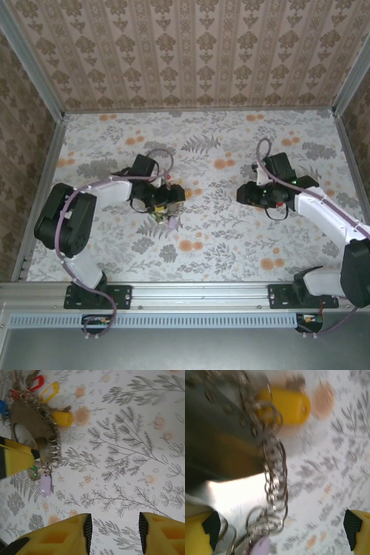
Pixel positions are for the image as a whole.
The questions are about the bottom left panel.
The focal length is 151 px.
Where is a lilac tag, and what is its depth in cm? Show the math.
Pixel: (46, 485)
Opposite edges: (45, 473), (45, 497)
Size in the image = 497 - 473 = 24 px
Physical size ≈ 4.7 cm
Distance from the camera = focal length * physical size / size in the image = 151 * 4.7 / 24 = 29.6 cm
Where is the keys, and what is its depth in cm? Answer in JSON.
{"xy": [62, 418], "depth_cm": 24.6}
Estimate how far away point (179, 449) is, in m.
0.166
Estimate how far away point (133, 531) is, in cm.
19.8
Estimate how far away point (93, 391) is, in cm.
21.9
